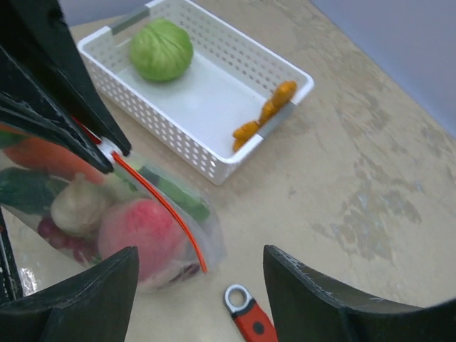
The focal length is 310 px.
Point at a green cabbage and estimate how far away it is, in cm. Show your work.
Position in the image: (162, 51)
Opposite edges: (136, 68), (187, 34)
Size in pixels = √((187 − 136)² + (68 − 34)²) = 61 px
Actual size ≈ 9.7 cm
Distance = focal length × actual size / size in pixels = 310 × 9.7 / 61 = 49.3 cm
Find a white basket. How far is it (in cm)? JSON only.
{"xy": [193, 108], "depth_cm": 51.0}
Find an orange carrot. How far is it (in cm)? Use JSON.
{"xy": [65, 165], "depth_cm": 23.7}
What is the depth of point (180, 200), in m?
0.231
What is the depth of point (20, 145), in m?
0.221
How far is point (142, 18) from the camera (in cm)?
50.0
